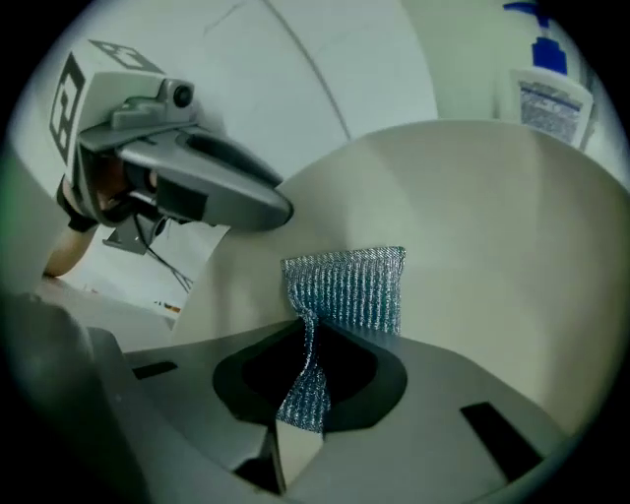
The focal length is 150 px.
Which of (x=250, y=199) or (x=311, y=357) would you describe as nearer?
(x=250, y=199)

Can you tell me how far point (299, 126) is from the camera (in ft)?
0.38

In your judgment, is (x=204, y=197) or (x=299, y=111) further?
(x=299, y=111)

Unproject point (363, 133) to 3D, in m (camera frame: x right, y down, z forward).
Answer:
(0.046, -0.109, 0.115)

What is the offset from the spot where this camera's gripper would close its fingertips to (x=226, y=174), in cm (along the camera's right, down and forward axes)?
(-3.2, -8.6, -5.0)

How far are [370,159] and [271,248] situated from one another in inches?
4.18

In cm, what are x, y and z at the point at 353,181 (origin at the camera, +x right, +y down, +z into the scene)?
(2.9, -5.1, 10.4)

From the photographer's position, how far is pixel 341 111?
101 millimetres

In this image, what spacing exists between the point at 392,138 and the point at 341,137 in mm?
55

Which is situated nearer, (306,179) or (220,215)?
(220,215)

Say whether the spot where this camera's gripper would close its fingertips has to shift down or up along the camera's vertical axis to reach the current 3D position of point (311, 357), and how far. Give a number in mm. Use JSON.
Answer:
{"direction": "down", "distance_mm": 31}

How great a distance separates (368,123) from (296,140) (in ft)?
0.23

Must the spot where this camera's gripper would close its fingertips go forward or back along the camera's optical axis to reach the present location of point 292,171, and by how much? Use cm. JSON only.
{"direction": "forward", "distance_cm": 4.7}

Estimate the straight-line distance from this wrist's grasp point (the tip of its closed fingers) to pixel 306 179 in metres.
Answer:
0.11

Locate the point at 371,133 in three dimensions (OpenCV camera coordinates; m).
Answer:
(0.053, -0.109, 0.114)

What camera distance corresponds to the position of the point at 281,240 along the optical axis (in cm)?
12.3

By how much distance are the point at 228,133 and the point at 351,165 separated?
12.7cm

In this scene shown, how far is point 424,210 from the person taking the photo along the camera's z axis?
0.10 metres

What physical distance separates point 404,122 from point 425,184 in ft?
0.24

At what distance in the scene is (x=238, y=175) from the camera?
2.43 inches

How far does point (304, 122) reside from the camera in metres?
0.11

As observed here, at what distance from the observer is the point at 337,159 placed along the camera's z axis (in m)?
0.10

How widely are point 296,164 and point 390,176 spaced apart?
97 millimetres

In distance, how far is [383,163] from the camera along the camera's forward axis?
0.314 ft

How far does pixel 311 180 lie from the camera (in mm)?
107
